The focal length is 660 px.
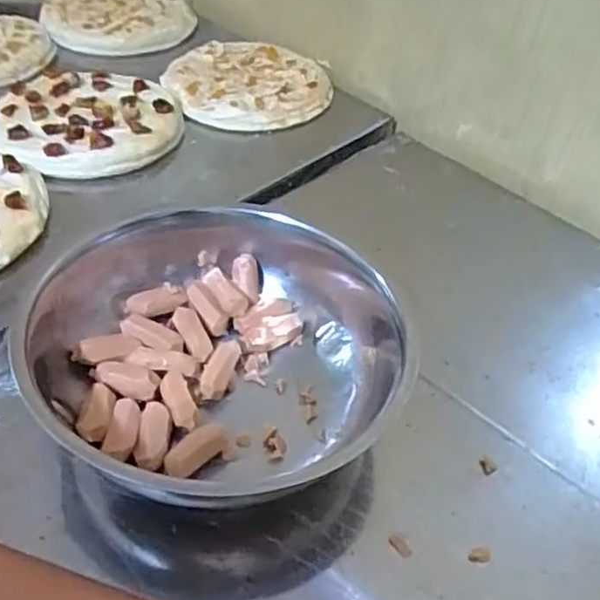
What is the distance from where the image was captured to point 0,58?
0.794 m

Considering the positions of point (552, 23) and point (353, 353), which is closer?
point (353, 353)

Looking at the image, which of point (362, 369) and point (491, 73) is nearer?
point (362, 369)

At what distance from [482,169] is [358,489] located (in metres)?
0.434

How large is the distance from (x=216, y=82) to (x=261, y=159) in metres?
0.127

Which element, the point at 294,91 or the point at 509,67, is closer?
the point at 509,67

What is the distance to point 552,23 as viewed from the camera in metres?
0.636

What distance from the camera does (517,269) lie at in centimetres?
69.3

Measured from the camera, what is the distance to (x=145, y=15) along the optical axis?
3.021 feet

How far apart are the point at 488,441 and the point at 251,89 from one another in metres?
0.493

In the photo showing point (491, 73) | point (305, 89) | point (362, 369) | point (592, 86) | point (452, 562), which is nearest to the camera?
point (452, 562)

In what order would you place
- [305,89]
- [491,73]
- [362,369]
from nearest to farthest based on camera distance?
[362,369], [491,73], [305,89]

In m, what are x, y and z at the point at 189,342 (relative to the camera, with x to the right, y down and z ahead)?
(-0.084, 0.032, 0.506)

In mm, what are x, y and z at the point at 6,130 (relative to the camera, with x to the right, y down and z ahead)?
(-300, -174, 677)

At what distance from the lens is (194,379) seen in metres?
0.492

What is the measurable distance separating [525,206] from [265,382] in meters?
0.368

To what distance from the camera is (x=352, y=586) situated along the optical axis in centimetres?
42.2

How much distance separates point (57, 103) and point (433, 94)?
1.450 feet

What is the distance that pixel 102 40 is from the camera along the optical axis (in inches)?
33.98

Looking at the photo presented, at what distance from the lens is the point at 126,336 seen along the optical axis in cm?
50.0

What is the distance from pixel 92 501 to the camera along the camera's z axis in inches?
18.15

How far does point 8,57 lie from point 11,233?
349 mm

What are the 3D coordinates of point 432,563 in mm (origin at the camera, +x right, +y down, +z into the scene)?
(83, 165, 417)
